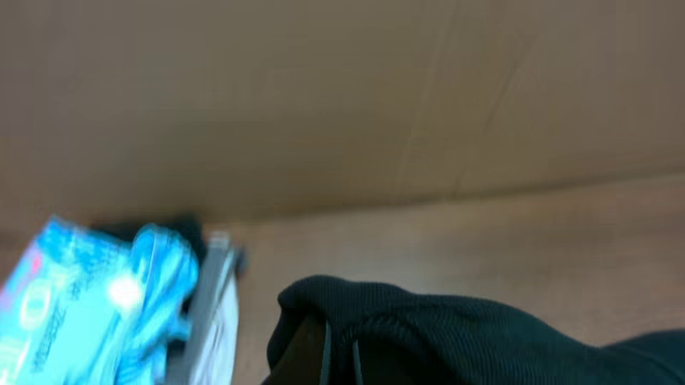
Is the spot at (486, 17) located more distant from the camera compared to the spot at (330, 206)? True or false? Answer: False
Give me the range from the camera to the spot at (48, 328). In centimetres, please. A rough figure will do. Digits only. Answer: 38
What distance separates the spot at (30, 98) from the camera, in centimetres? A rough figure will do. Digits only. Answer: 41
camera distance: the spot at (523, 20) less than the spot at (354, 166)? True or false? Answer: True
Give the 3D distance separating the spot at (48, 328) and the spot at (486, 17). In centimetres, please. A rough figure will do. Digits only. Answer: 62
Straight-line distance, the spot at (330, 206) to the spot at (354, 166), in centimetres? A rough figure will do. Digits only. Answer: 12
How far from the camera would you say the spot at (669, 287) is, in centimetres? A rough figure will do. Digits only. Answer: 65
